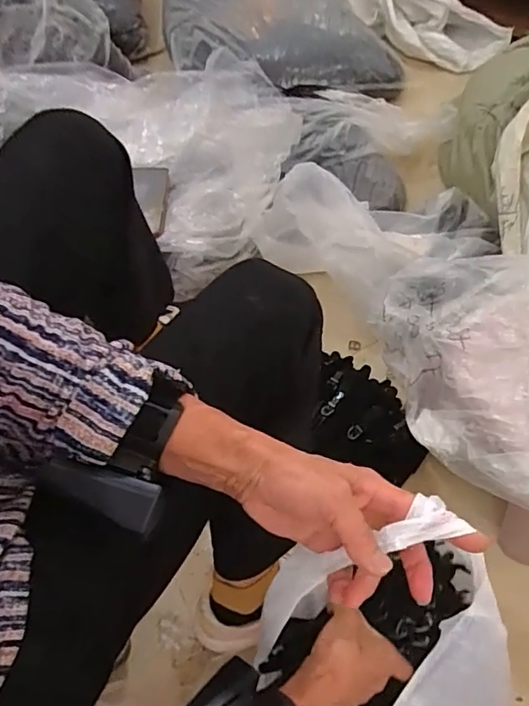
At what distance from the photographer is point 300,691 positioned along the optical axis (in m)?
0.373

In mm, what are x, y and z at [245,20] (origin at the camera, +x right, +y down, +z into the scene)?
(-15, -653, 1135)

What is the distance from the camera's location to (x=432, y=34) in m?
1.300

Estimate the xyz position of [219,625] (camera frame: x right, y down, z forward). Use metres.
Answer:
(-0.042, 0.312, 0.589)

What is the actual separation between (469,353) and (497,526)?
10.44 inches

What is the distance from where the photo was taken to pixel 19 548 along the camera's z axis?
13.95 inches

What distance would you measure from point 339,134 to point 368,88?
0.270 meters

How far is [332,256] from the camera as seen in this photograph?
73.9 centimetres

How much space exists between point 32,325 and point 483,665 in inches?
15.55

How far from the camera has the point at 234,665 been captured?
420mm

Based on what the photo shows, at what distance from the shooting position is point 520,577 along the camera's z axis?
0.647 m

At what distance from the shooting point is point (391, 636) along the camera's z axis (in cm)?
45.0

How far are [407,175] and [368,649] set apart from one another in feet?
3.079

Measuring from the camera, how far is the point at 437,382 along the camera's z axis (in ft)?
2.161

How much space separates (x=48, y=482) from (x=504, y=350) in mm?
507

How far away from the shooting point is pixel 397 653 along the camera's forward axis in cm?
45.3

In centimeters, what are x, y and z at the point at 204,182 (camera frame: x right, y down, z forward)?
(-7.5, -25.1, 86.0)

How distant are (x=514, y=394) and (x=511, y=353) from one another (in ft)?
0.186
